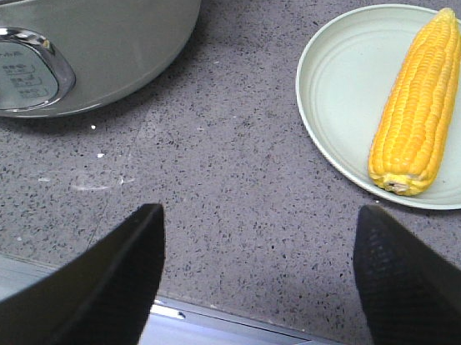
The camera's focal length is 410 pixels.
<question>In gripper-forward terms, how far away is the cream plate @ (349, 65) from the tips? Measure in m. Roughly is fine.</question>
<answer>0.27 metres in the pointing direction.</answer>
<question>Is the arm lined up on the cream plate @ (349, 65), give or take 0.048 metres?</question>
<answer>no</answer>
